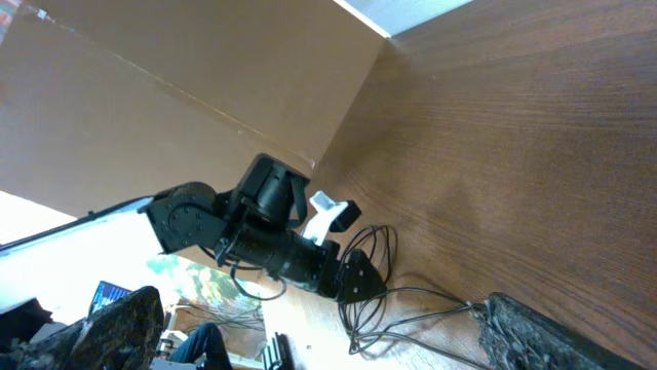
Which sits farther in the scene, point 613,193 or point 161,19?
point 161,19

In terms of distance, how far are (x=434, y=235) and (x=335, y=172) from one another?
43.4 cm

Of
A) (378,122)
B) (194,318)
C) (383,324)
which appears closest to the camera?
(383,324)

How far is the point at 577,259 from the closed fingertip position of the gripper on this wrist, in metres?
0.266

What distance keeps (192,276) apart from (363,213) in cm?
220.8

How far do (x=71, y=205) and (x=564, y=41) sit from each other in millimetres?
1019

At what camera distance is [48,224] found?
82.4 centimetres

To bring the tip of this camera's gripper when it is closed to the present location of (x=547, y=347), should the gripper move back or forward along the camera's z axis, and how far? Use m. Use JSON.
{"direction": "back", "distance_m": 0.026}

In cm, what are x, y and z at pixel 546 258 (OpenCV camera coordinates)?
(19.2, 6.4, 28.7)

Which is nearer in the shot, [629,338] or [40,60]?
[629,338]

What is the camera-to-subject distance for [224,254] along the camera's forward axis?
0.374 meters

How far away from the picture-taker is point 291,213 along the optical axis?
1.290 feet

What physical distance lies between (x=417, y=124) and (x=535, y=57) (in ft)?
0.689

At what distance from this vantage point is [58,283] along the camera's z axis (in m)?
0.327

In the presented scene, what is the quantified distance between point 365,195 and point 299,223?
0.862ft

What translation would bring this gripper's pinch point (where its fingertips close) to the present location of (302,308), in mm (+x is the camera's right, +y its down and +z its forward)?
(-45, 208, 556)

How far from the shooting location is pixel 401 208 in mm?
514

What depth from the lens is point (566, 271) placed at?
0.883 feet

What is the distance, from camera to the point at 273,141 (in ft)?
3.006

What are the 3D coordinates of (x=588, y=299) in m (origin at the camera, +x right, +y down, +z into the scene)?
(0.197, 0.086, 0.246)

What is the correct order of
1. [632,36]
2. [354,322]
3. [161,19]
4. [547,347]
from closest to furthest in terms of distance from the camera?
[547,347] < [632,36] < [354,322] < [161,19]

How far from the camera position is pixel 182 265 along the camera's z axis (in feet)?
7.913

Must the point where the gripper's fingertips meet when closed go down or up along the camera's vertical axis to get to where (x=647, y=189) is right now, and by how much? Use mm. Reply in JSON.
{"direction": "up", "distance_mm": 31}

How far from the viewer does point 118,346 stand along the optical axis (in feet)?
0.249

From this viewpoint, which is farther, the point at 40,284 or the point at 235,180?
the point at 235,180

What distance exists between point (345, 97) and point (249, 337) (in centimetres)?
207.8

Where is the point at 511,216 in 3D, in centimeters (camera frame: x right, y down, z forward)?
(18.9, 3.2, 33.6)
